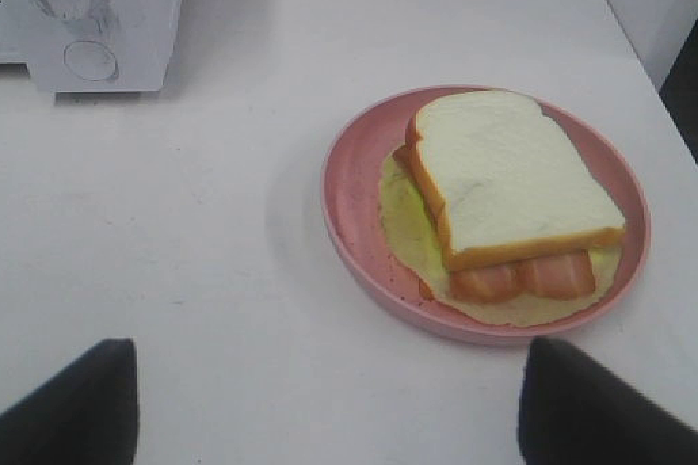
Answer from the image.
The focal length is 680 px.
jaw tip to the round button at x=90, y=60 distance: 42.5 centimetres
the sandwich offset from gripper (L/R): 10.2 centimetres right
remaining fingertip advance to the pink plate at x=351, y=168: 34.6 centimetres
